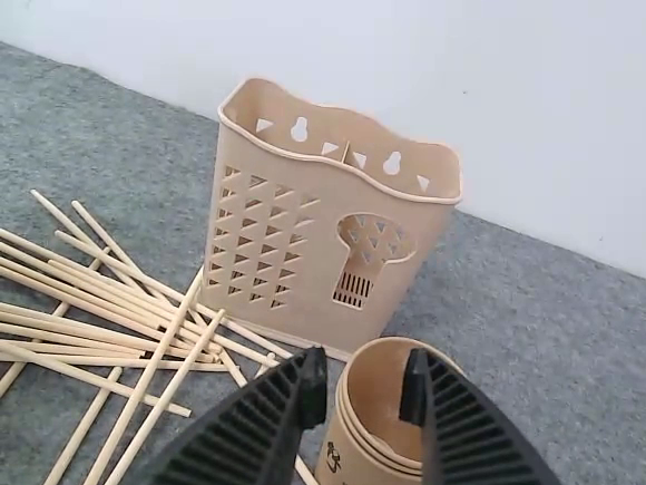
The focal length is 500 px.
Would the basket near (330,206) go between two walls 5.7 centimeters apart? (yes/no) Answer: no
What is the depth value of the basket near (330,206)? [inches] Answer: 11.7 inches
